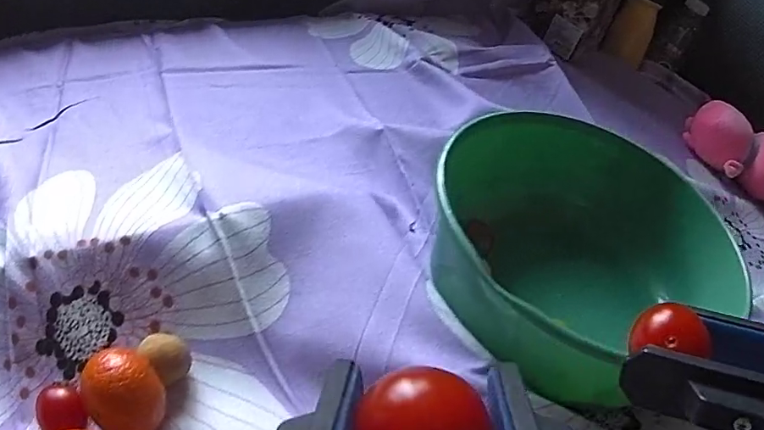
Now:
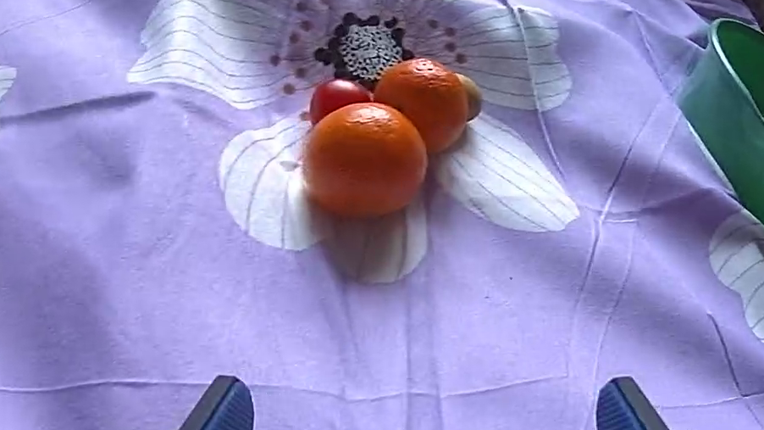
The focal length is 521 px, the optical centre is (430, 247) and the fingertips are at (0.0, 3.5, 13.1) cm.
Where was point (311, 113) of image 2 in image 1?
[39, 425]
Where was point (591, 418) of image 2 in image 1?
out of view
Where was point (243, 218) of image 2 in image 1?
out of view
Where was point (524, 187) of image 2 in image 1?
out of view
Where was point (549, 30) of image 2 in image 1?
[257, 228]
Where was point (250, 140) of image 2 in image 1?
out of view
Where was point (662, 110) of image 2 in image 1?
[395, 282]
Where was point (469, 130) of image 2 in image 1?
[188, 384]
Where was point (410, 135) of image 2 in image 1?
out of view
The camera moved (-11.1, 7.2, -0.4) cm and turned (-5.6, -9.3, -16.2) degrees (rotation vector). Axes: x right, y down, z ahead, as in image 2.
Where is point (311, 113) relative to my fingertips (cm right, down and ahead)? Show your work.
Match in image 1: (39, 425)
Lens distortion: too large to triangulate
Estimated depth ≈ 21.5 cm
Right of the camera ≈ -5.1 cm
Down from the camera ≈ -5.8 cm
From the fingertips = (right, down, depth) - fingertips = (-5.1, -5.8, 21.5) - (0.0, 3.5, 13.1) = (-5.1, -9.3, 8.4) cm
If I closed now, would that point be between the fingertips? no
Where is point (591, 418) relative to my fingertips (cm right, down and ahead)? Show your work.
Match in image 1: out of view, so can't triangulate
Estimated depth ≈ 16.6 cm
Right of the camera ≈ 5.5 cm
Down from the camera ≈ 5.9 cm
From the fingertips = (right, down, depth) - fingertips = (5.5, 5.9, 16.6) - (0.0, 3.5, 13.1) = (5.5, 2.4, 3.5) cm
If I closed now, would that point be between the fingertips? no
